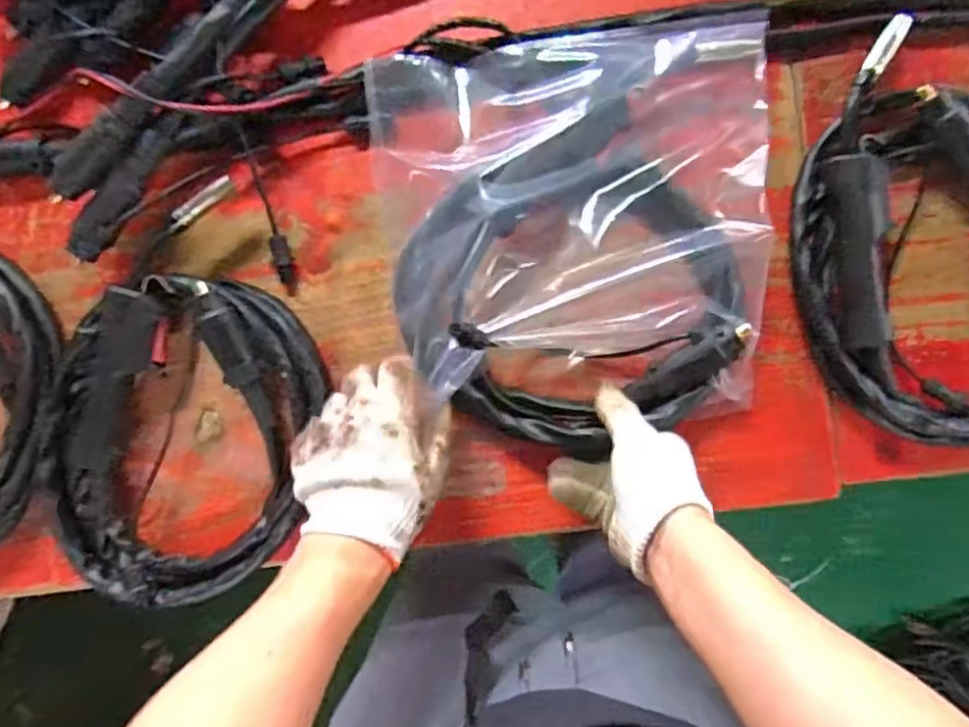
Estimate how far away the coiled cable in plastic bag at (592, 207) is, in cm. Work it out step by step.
Endpoints: (575, 33), (575, 456)
Physical size: about 35.4 cm
Size in pixels = 456 - 33 = 423 px
Focal length: about 670 px
Depth = focal length * physical size / size in pixels = 670 * 35.4 / 423 = 56.1 cm
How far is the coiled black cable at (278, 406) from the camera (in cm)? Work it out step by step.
Endpoints: (173, 273), (173, 608)
Physical size: about 28.6 cm
Size in pixels = 608 - 273 = 335 px
Depth = focal length * physical size / size in pixels = 670 * 28.6 / 335 = 57.2 cm
